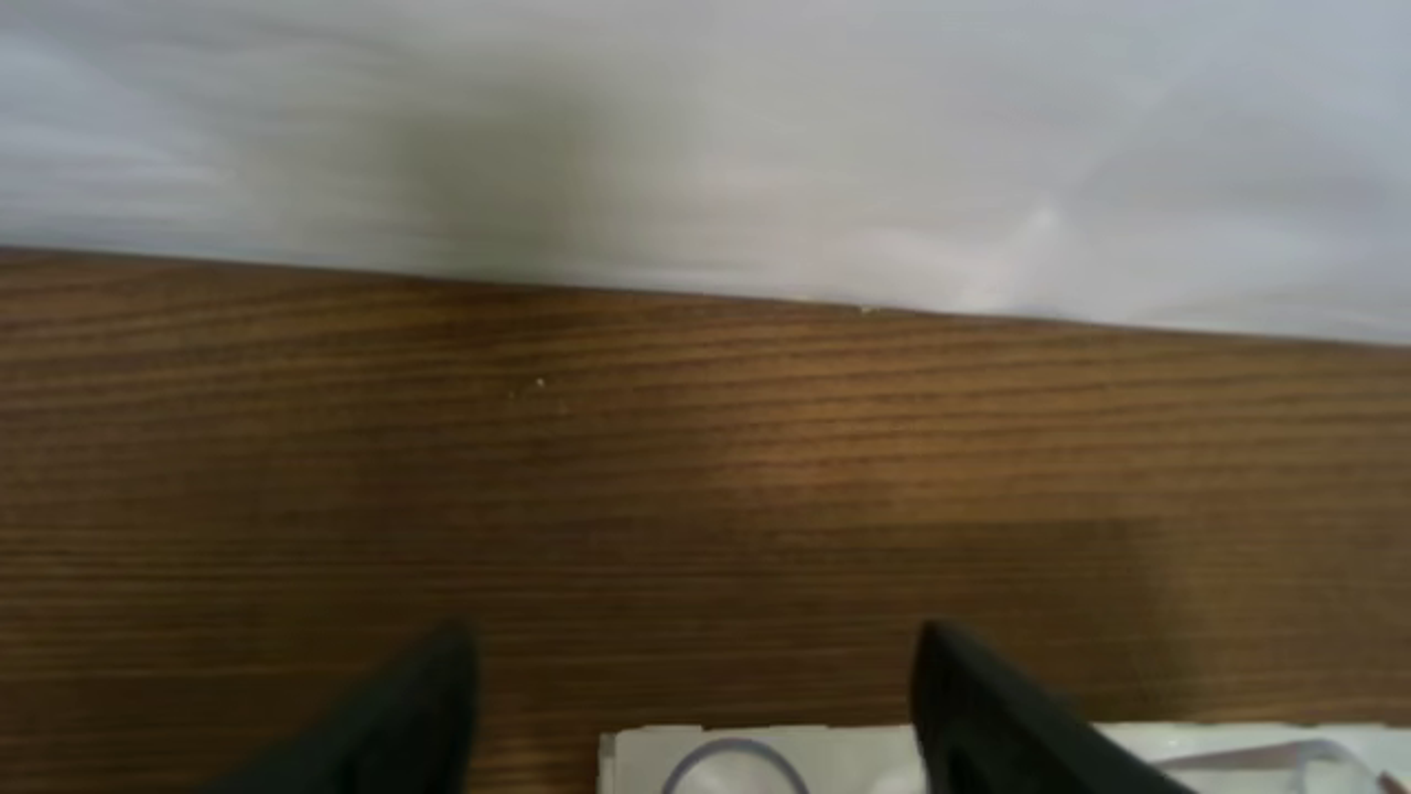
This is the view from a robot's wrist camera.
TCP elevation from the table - 0.110 meters
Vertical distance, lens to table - 0.212 meters
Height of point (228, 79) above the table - 0.072 meters
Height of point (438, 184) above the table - 0.041 meters
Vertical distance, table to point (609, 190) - 0.047 meters
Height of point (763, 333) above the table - 0.000 meters
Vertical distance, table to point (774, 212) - 0.044 meters
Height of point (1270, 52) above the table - 0.114 meters
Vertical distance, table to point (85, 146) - 0.043 meters
